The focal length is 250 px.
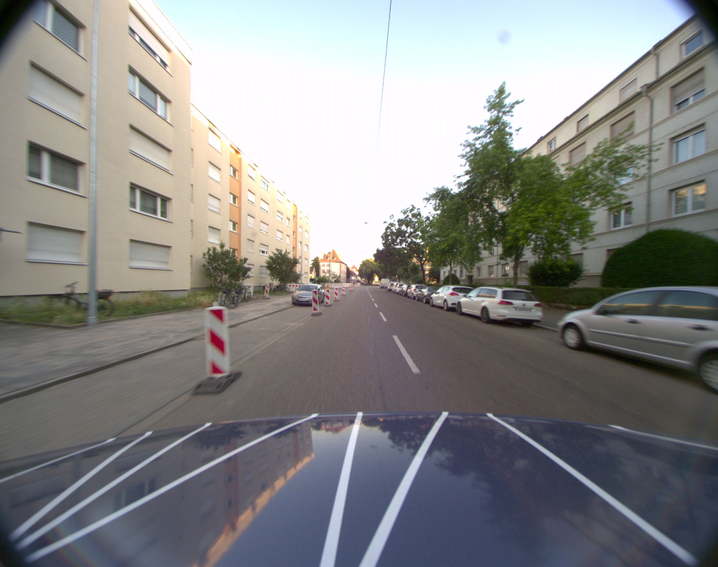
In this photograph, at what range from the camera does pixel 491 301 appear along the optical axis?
30.8ft

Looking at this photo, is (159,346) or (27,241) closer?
(159,346)

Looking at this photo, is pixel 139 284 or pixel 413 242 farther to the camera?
pixel 413 242

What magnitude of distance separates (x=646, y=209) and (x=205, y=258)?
103ft

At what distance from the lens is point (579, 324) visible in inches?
220

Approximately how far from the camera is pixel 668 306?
4162mm

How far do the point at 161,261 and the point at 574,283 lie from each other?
2602cm

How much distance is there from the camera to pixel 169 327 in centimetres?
864

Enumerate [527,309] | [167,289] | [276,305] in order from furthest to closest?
[276,305] → [167,289] → [527,309]

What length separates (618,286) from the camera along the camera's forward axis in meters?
11.4

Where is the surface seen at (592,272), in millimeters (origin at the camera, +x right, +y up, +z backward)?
(18077, 1054, -19641)

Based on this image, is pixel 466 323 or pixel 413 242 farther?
pixel 413 242

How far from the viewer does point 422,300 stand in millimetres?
20848

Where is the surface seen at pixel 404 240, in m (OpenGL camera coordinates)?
(6.88, 7.12, -39.05)

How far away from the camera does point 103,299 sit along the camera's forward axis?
27.7 ft

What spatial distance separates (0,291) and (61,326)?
280 cm

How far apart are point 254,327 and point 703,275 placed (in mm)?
17138

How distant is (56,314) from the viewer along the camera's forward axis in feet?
26.4

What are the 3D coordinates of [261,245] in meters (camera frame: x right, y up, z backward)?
(-12.26, 5.00, -31.22)

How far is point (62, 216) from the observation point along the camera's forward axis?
31.2 ft

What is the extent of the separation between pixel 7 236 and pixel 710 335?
15.8 m

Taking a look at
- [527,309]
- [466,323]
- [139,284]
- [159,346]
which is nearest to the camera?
[159,346]

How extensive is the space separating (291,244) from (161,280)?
92.4ft
